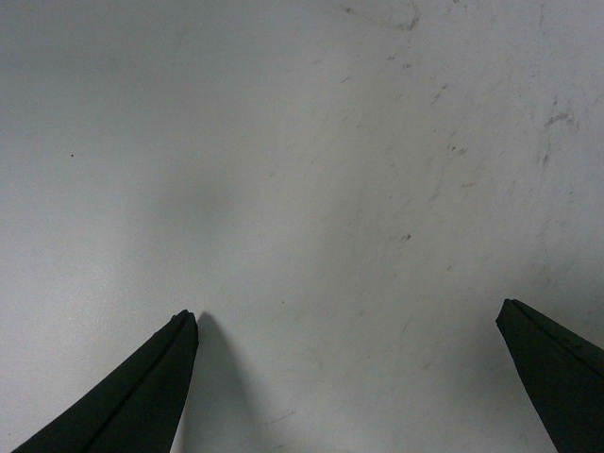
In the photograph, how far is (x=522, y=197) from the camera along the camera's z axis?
0.378 feet

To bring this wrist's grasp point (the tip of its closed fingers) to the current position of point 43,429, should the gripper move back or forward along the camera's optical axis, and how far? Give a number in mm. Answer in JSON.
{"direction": "back", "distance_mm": 37}

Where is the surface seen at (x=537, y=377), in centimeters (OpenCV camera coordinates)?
(5.3, 3.3, 8.4)

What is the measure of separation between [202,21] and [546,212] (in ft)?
0.412

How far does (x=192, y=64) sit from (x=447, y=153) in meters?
0.086

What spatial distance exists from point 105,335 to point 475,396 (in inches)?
4.01

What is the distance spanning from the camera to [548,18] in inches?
5.22

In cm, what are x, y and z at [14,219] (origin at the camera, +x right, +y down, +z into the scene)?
(-8.4, -0.3, 10.9)

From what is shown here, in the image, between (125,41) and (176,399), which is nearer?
(176,399)

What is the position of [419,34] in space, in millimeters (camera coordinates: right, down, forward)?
(40, -68, 128)

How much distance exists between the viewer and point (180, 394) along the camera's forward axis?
8.7cm

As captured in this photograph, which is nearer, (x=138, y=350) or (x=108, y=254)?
(x=138, y=350)

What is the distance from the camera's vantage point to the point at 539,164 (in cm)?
11.8

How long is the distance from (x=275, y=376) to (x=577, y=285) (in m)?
0.091

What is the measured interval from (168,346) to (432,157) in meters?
0.092

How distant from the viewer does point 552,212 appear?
4.50 inches

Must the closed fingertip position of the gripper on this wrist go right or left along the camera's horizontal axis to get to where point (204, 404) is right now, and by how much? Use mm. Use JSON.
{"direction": "left", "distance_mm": 34}

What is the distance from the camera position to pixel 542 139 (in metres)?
0.121

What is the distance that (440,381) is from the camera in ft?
0.332

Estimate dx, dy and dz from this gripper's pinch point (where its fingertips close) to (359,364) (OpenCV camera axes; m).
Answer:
(0.008, 0.014, 0.001)

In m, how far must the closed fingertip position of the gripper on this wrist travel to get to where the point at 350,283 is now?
0.011

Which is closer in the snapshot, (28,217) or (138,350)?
(138,350)

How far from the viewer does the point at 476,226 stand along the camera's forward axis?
112mm

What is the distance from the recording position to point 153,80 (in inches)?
4.64

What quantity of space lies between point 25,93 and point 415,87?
0.410 feet
